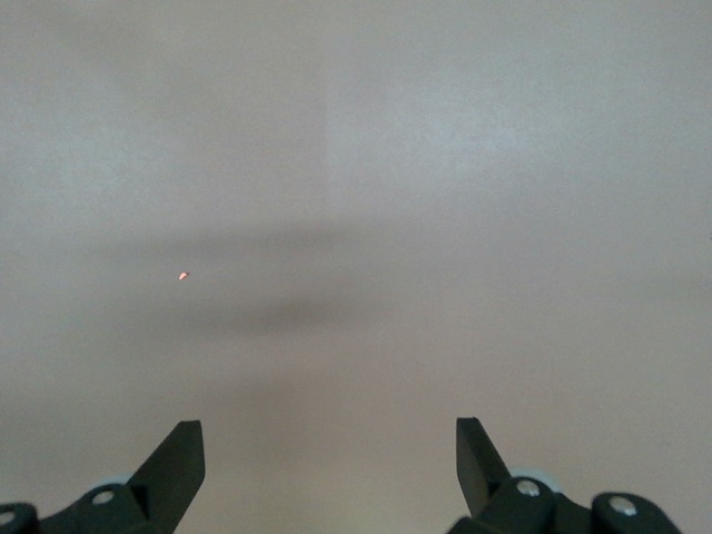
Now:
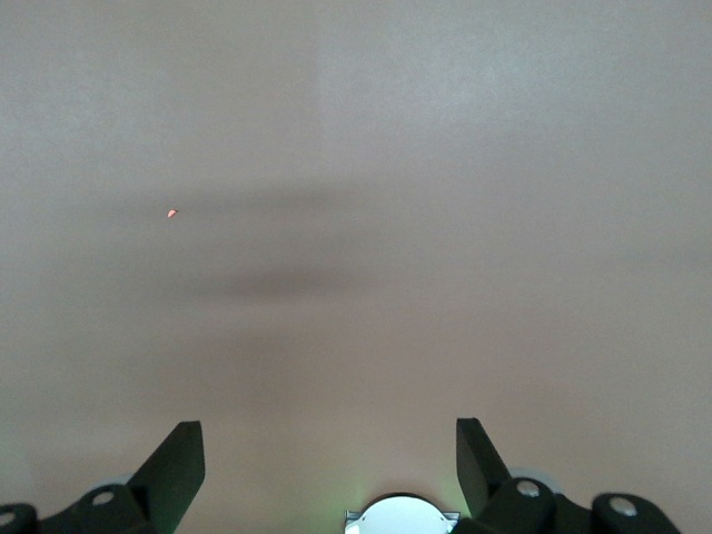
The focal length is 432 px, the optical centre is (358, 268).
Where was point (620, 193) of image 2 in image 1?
[619, 256]
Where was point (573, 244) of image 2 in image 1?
[575, 306]
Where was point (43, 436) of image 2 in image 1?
[40, 498]
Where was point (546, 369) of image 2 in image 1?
[554, 431]
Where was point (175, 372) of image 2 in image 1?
hidden
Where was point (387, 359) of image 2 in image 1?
[393, 420]
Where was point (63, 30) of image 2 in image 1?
[92, 107]
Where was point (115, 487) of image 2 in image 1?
on the gripper
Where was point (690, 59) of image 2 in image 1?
[676, 134]
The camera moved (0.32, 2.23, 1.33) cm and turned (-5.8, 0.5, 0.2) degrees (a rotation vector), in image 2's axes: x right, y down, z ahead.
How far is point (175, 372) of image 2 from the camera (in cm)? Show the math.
In image 1: hidden, so can't triangulate
Depth ≈ 63.6 cm
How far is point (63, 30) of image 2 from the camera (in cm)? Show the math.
In image 1: (92, 107)
Lens distortion: small
Without the rotation = (92, 107) rotated by (5.8, -0.5, -0.2) degrees = (74, 55)
Disparity in y = 55 − 30 = 25 px
Pixels from centre = 55 − 268 = -213 px
Depth = (focal length × move down − pixels from centre × move ahead) / disparity = (432 × 2.23 − (-213) × 1.33) / 25 = (963.36 − (-283.29)) / 25 = 1246.65 / 25 = 49.9 cm
